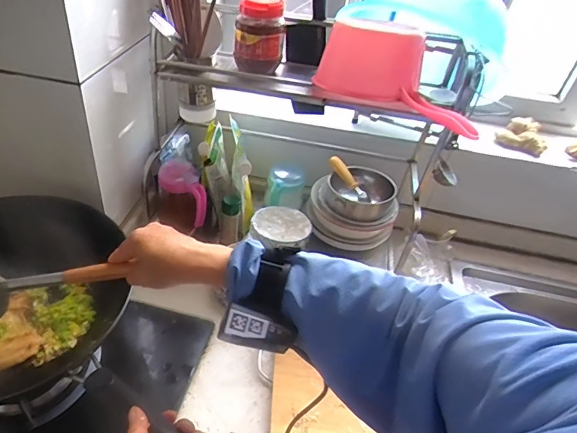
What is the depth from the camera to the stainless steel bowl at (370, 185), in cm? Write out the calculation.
Edge pixels: (322, 194), (397, 194)
True size across the view ~ 14.8 cm
Apparent size = 397 - 322 = 75 px
Focal length ~ 440 px
Depth = focal length * true size / apparent size = 440 * 14.8 / 75 = 86.8 cm
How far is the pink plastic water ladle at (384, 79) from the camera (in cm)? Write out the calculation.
Edge pixels: (312, 78), (478, 133)
True size across the view ~ 25.8 cm
Apparent size = sqrt((478 - 312)**2 + (133 - 78)**2) = 175 px
Depth = focal length * true size / apparent size = 440 * 25.8 / 175 = 64.9 cm
